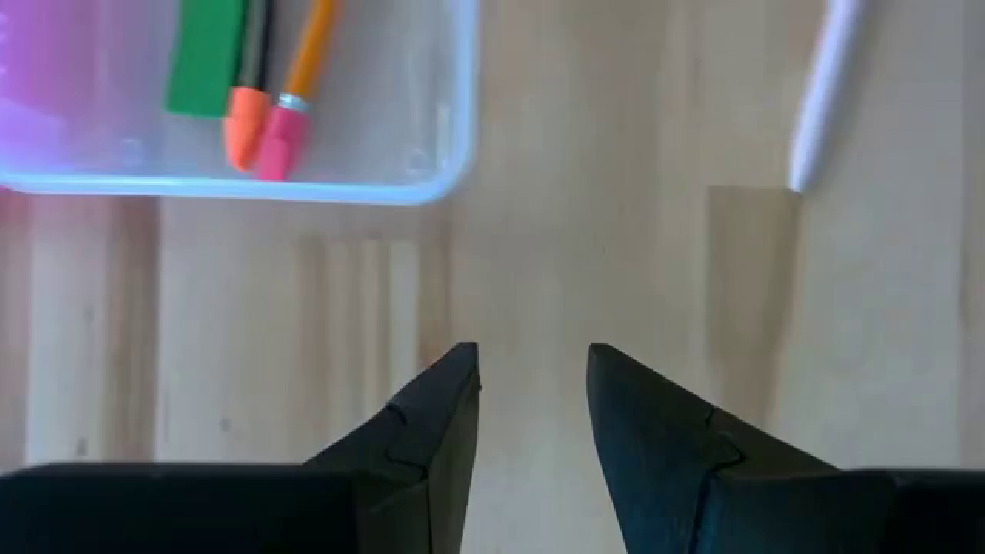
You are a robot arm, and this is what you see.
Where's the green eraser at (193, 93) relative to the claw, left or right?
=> Confirmed: left.
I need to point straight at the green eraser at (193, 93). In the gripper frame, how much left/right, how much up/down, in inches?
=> Move the gripper 4.2 in to the left and 2.3 in up.
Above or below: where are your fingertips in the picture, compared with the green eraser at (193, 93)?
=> In the picture, the fingertips are below the green eraser at (193, 93).
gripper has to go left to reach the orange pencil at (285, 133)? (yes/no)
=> Yes
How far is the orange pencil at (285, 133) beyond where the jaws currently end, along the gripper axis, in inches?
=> Around 2.6 in to go.
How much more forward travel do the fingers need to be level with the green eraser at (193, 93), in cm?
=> The green eraser at (193, 93): 7.0 cm.
